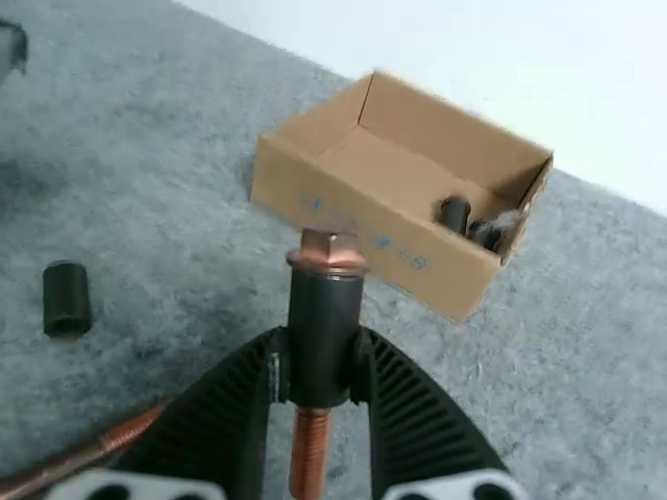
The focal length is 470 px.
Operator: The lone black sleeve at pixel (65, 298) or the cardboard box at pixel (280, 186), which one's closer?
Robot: the lone black sleeve
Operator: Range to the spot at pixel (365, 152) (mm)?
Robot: 372 mm
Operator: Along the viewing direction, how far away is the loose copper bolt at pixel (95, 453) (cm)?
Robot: 17 cm
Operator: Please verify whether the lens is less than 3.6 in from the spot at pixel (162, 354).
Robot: no
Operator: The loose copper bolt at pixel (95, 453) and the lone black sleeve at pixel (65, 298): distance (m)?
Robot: 0.07 m
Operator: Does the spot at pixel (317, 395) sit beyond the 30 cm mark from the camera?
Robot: no
